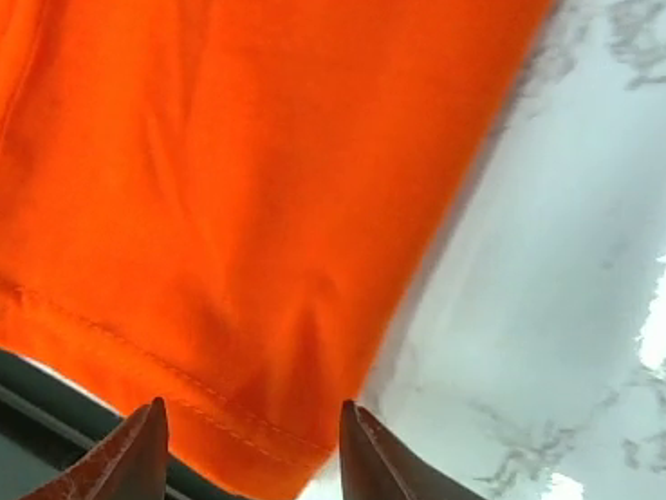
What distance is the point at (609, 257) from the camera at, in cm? Estimated at 15.3 centimetres.
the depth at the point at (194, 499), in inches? The camera is 7.9 inches from the point at (194, 499).
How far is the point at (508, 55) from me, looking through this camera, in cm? 15.4 centimetres.
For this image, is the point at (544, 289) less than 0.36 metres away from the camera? yes
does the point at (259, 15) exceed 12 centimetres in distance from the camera yes
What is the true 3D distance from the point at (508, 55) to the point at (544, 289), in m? Looks like 0.050 metres.
